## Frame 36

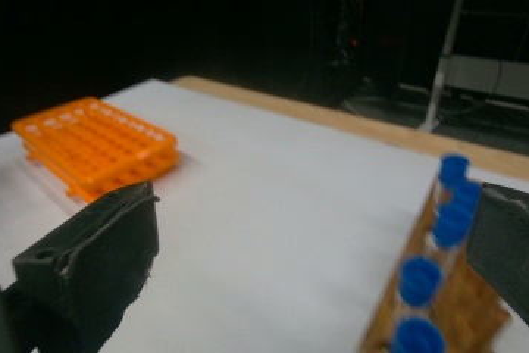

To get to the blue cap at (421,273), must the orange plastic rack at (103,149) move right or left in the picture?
right
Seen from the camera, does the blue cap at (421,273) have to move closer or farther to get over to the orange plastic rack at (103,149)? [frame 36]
farther
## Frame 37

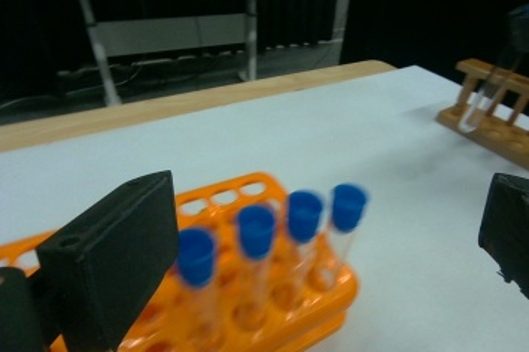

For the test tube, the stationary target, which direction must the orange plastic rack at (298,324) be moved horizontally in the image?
left
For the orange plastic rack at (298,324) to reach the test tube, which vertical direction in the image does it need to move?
up
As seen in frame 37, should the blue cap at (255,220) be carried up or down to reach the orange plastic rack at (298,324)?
down
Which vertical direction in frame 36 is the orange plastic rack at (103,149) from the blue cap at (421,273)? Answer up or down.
up
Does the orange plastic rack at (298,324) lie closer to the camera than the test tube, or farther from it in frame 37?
farther
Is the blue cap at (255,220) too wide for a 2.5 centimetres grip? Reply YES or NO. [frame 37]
NO
